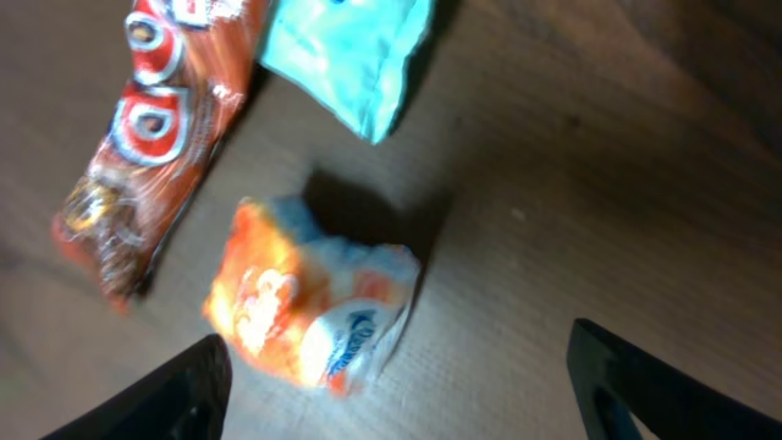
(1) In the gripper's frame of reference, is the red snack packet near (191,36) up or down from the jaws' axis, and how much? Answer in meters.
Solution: Up 0.072 m
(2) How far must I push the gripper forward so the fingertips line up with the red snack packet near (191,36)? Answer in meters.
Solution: 0.068 m
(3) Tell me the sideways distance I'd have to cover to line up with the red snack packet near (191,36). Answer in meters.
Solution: Left 0.064 m
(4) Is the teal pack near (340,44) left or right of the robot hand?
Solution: Left
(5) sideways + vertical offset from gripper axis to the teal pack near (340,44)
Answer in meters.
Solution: Left 0.015 m, up 0.069 m
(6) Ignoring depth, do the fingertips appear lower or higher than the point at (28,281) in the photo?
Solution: Lower
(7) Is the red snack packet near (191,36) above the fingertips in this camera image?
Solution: Yes
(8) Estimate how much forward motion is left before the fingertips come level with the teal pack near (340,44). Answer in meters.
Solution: 0.061 m
